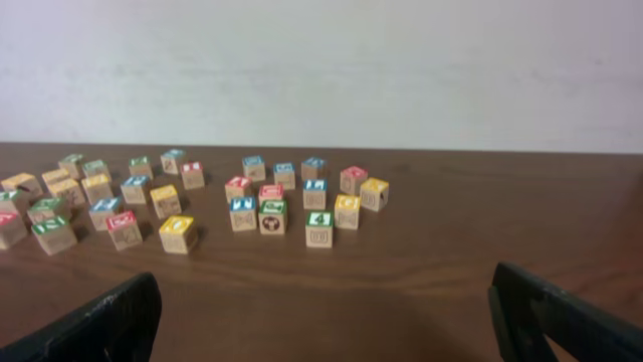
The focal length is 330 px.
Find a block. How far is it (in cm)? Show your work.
Location: (52, 230)
Endpoints: (47, 220), (62, 250)
Size in the image = √((62 − 47)² + (250 − 220)²) = 34 px
Actual size ≈ 3.8 cm
Distance = focal length × actual size / size in the image = 330 × 3.8 / 34 = 36.9 cm
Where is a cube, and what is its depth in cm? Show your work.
Location: (319, 219)
Endpoints: (318, 246), (319, 212)
Size in the image = √((319 − 318)² + (246 − 212)²) = 34 px
Actual size ≈ 3.9 cm
Distance = focal length × actual size / size in the image = 330 × 3.9 / 34 = 37.9 cm
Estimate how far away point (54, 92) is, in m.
0.619
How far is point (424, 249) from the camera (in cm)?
37.6
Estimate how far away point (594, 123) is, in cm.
58.0
